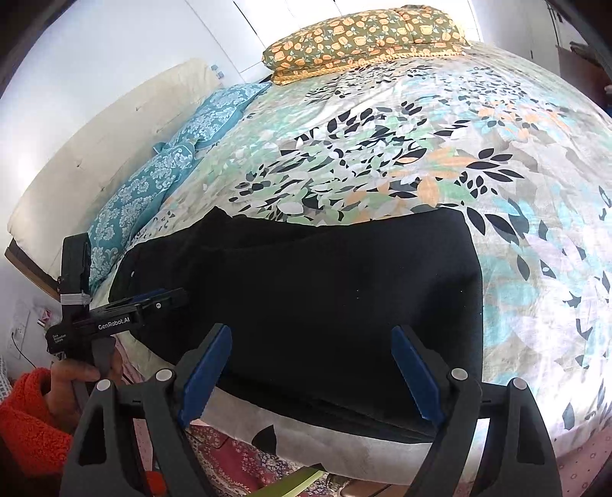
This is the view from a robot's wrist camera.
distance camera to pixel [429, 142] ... 0.287 m.
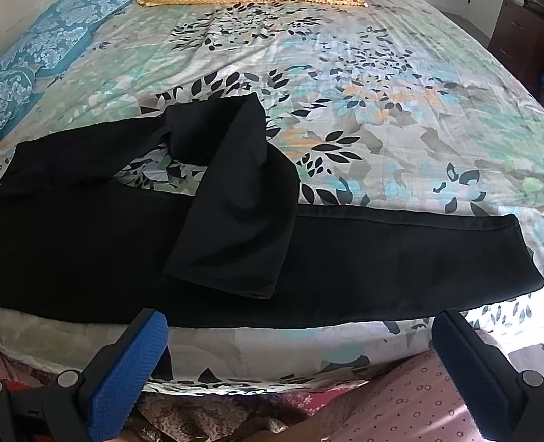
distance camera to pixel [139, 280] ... 0.345 m.
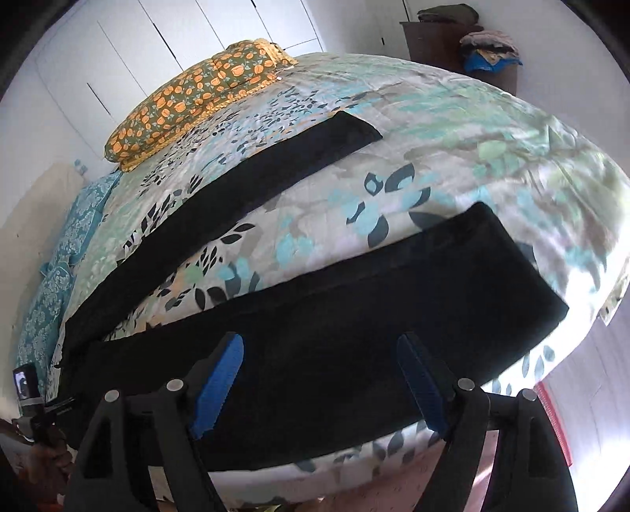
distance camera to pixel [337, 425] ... 0.134 m.
